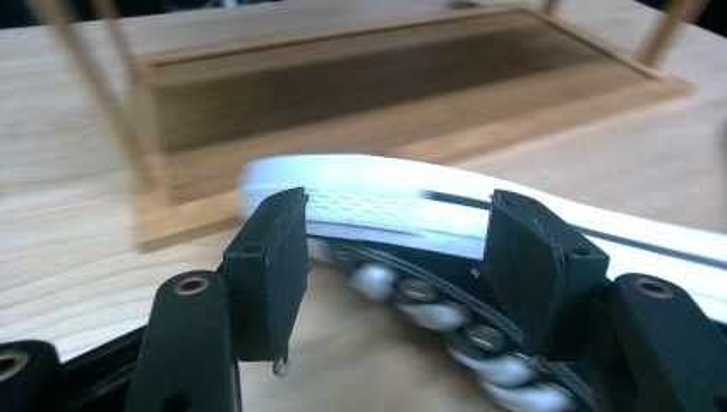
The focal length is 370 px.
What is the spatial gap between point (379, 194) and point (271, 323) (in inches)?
3.30

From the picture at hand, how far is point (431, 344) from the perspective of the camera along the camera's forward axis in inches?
6.80

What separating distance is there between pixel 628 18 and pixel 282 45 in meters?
0.43

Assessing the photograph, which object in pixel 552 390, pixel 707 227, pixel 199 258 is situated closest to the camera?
pixel 552 390

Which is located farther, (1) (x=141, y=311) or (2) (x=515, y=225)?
(1) (x=141, y=311)

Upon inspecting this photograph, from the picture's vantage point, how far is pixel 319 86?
1.047 ft

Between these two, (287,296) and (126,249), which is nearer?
(287,296)

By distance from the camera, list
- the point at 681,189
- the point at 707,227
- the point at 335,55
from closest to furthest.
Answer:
1. the point at 707,227
2. the point at 681,189
3. the point at 335,55

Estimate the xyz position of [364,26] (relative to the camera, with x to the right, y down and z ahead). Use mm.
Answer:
(3, -192, 397)

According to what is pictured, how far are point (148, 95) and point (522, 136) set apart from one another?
292 millimetres

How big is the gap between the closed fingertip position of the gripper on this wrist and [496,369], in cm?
6.8

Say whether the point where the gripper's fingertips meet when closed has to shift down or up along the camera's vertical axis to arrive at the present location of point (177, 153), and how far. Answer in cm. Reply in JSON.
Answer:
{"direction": "up", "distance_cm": 4.2}

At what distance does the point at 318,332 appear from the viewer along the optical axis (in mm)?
175

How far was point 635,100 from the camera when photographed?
311 millimetres

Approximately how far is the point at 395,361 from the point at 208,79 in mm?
280

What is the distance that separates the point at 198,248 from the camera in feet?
0.67

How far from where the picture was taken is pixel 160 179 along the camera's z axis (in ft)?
0.75

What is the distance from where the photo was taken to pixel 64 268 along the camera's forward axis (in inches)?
7.63

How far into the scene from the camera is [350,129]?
27.8cm

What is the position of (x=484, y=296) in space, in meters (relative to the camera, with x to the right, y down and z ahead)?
(0.046, 0.034, 0.138)

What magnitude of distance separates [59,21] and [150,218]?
10.0 cm

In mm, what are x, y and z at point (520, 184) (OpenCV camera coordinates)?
(105, -14, 246)

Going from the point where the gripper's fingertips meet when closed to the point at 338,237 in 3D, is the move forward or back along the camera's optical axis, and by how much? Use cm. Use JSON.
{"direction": "forward", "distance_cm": 4.7}

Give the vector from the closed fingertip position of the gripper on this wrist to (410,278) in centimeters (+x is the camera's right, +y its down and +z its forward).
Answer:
(1.0, 2.4, 4.4)

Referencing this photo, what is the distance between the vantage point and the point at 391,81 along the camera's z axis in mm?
329

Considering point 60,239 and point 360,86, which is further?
point 360,86

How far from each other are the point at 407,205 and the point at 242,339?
0.283ft
